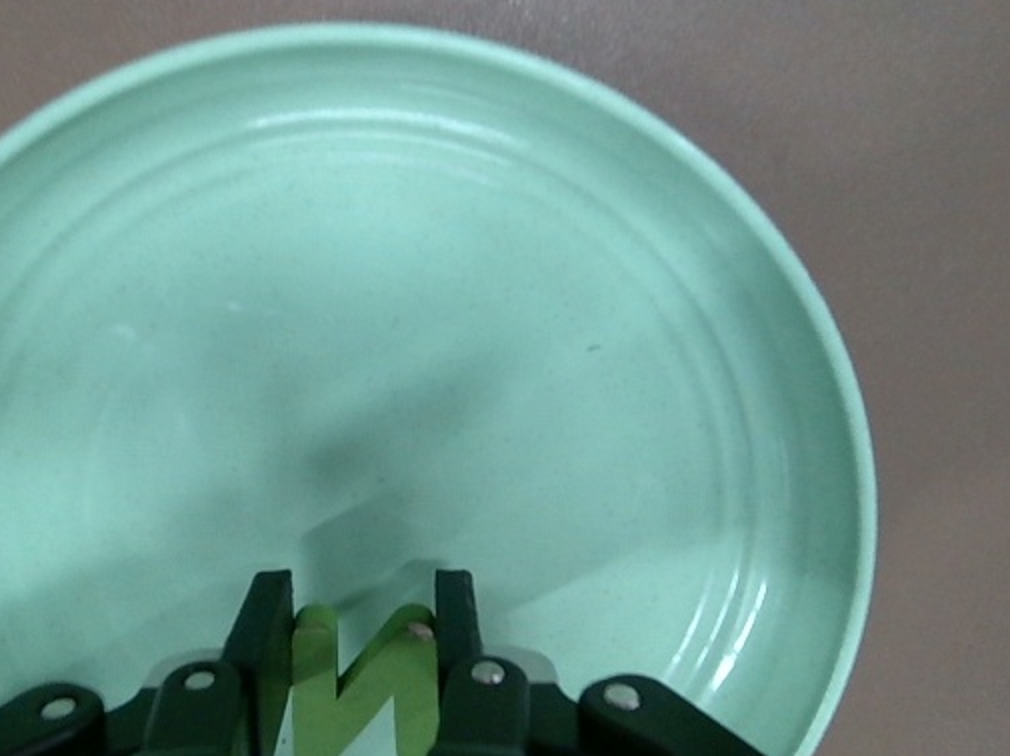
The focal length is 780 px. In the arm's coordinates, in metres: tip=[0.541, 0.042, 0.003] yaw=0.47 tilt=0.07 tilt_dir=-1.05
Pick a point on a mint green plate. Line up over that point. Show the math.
Mint green plate: at (353, 307)
Spot straight below the gripper: (362, 599)
Error right in the image ≈ 0.000 m
Error up in the image ≈ 0.064 m
Image right, in the arm's axes = (cos(yaw), sin(yaw)) = (cos(0.47), sin(0.47)) = (0.892, 0.453)
Image up, in the arm's axes = (-sin(yaw), cos(yaw)) = (-0.453, 0.892)
Move = error right * image right + error up * image up = 0.000 * (0.892, 0.453) + 0.064 * (-0.453, 0.892) = (-0.029, 0.057) m
Goal = tip + move = (0.541, 0.042) + (-0.029, 0.057) = (0.512, 0.099) m
Length of the move = sqrt((-0.029)^2 + 0.057^2) = 0.064 m
Lined up already (within 0.02 m)? 0.064 >= 0.02, so no
